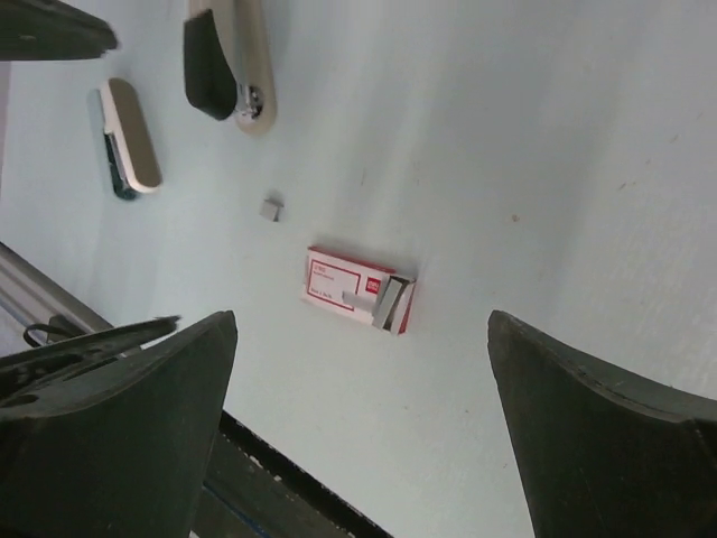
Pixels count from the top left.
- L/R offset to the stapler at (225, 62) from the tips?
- My estimate is 8.9 cm left.
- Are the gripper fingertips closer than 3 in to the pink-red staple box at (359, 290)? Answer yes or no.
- No
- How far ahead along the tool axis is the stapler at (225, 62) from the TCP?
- That'd be 20.5 cm.
